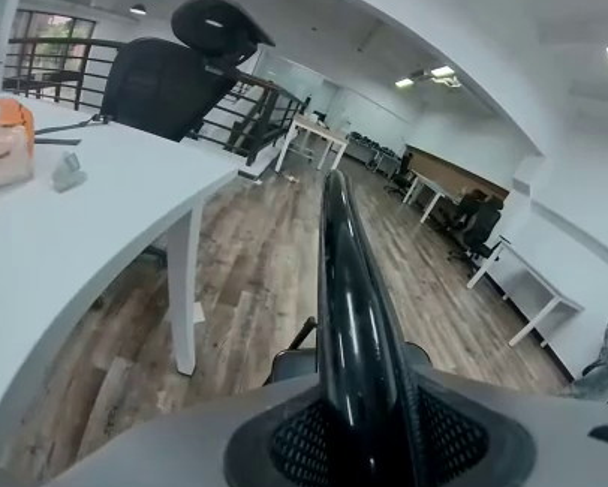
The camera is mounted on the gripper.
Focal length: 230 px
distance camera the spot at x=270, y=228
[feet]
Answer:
~6.1ft
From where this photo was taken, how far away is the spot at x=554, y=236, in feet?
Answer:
~6.0ft
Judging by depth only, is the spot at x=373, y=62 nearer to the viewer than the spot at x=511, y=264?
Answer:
no
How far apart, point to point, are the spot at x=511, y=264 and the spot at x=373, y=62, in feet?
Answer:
~20.3ft
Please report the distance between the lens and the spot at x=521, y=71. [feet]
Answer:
~5.1ft
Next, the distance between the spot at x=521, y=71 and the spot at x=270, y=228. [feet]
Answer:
~11.4ft
